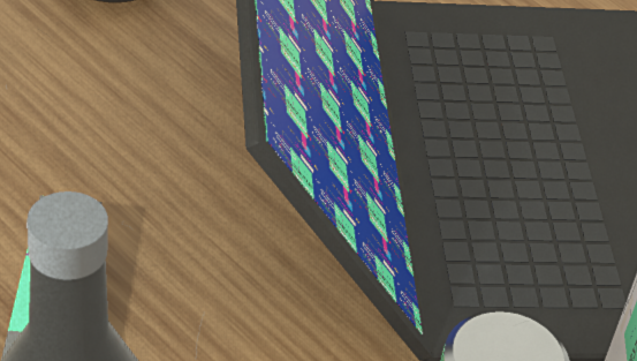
From where this photo was taken, how far away is the spot at x=343, y=77? Report lengths in mm.

1021 mm

Quick one: depth of the laptop @ x=465, y=144? Report lengths in mm.

1088 mm

How far from the camera would you say the spot at x=112, y=278 is? Report lengths in mm.

986 mm

How much distance separates the camera from the spot at x=433, y=72? Report lengths in mm.

1138 mm

